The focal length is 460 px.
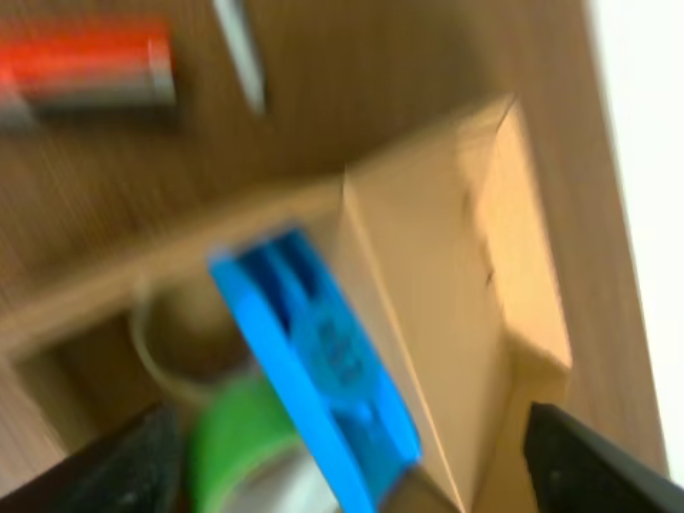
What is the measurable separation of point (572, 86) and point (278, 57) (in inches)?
10.87

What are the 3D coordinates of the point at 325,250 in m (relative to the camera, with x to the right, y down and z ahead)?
(-0.008, -0.003, 0.238)

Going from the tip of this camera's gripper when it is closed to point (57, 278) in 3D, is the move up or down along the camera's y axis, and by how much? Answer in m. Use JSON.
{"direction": "up", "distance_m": 0.023}

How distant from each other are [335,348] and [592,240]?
32.7 centimetres

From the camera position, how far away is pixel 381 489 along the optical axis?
8.60 inches

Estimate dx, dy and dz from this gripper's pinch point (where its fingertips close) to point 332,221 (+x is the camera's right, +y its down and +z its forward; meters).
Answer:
(-0.007, -0.051, 0.121)

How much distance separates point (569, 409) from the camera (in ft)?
1.446

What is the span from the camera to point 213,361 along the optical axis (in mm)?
269

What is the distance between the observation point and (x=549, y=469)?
0.271ft

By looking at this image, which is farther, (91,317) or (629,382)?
(629,382)

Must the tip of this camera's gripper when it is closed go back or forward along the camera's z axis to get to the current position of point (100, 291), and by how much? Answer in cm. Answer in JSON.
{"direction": "forward", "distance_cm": 5.9}

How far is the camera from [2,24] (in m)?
0.216

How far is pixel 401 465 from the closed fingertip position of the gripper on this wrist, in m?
0.162

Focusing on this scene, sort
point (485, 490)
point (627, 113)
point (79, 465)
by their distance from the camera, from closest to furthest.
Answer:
point (79, 465)
point (485, 490)
point (627, 113)

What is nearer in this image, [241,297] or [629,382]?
[241,297]

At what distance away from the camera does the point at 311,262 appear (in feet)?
0.789

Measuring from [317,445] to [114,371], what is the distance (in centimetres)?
11.8

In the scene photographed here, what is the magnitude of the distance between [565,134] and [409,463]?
0.316 meters

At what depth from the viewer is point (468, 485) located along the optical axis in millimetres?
251

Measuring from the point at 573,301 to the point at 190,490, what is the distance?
1.198 feet

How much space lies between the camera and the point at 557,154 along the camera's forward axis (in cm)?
40.2

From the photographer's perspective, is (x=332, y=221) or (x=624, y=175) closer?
(x=332, y=221)

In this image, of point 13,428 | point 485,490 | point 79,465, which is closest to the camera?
point 79,465

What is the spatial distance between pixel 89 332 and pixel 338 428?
13.8cm

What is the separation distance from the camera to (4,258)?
0.224 meters

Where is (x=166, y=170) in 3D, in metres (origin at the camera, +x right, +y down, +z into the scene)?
(-0.096, -0.047, 0.254)

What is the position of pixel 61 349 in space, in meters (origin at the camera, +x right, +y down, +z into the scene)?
(-0.140, 0.047, 0.234)
